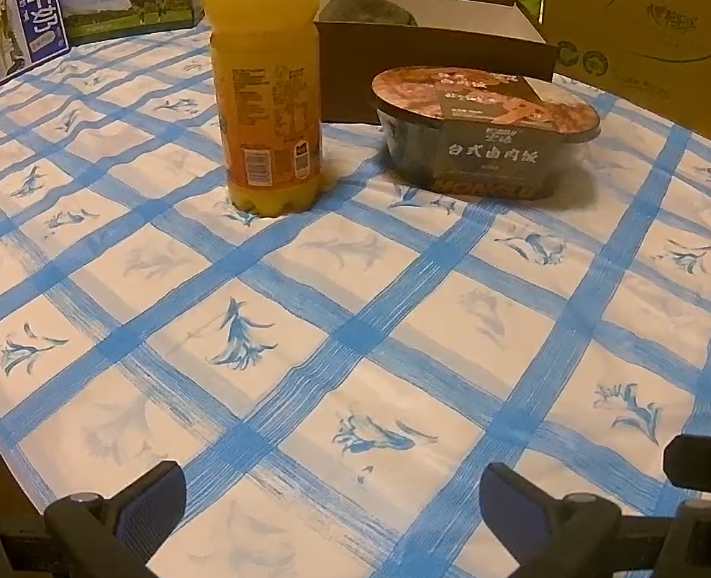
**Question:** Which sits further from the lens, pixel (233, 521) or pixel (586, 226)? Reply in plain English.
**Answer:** Pixel (586, 226) is farther.

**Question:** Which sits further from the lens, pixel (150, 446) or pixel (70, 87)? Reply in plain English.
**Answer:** Pixel (70, 87) is farther.

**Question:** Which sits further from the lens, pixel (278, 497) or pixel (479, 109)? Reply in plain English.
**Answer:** Pixel (479, 109) is farther.

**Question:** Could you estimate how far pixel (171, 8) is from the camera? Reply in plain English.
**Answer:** Roughly 911 millimetres from the viewpoint.

